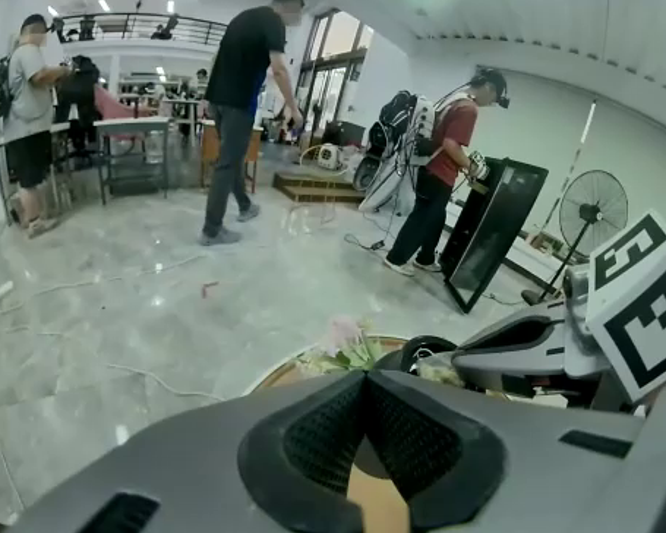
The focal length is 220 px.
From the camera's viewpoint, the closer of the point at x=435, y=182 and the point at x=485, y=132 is the point at x=435, y=182.
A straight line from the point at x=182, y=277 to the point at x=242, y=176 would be 0.94 m long.
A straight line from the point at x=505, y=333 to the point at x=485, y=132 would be 3.53 m long.
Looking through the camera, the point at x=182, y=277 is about 1.15 m away.
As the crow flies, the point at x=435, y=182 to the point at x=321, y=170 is 2.48 m.
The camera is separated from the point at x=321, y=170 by 3.35 m.
